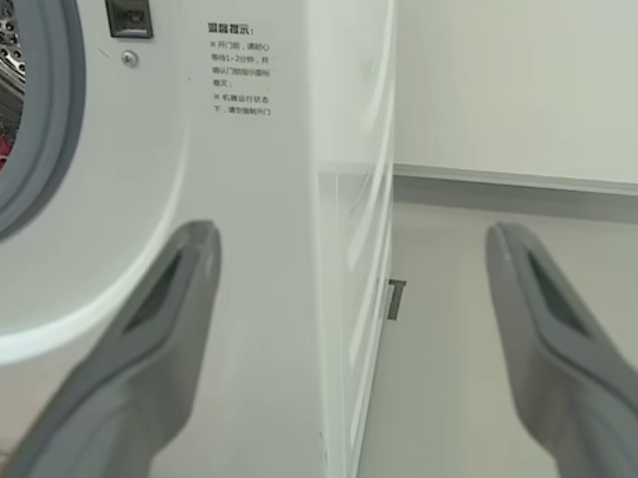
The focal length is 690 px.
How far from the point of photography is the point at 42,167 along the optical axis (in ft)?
1.268

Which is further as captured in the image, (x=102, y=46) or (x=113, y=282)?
(x=113, y=282)

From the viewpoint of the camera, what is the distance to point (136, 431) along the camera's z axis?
3.04 inches

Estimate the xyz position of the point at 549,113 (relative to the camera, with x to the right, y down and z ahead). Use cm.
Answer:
(32.1, -17.7, 93.7)

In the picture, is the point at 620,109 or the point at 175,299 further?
the point at 620,109

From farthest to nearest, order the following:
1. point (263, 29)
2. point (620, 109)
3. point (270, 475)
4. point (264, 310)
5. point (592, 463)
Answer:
point (620, 109) > point (270, 475) > point (264, 310) > point (263, 29) > point (592, 463)

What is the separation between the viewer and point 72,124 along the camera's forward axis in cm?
37.3

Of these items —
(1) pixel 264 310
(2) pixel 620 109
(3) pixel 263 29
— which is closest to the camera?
(3) pixel 263 29

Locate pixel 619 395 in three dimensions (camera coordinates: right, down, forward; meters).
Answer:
(0.036, 0.019, 0.080)

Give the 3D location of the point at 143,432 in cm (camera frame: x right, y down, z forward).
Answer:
(-2.1, 2.3, 7.9)

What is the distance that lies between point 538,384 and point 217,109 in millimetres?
268

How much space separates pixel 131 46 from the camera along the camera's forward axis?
0.343 meters

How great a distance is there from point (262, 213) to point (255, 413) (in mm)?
153

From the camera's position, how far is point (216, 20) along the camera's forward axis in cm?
31.0

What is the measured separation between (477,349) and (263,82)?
0.565 meters

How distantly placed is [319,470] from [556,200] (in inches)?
30.93

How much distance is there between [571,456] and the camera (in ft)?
0.264

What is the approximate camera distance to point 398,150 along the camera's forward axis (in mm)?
1016

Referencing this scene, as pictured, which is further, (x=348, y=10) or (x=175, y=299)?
(x=348, y=10)

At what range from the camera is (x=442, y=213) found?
109.4 centimetres

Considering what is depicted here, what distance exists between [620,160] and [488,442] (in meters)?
0.487

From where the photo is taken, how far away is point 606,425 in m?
0.076

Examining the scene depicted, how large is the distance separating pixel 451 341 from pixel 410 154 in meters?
0.320
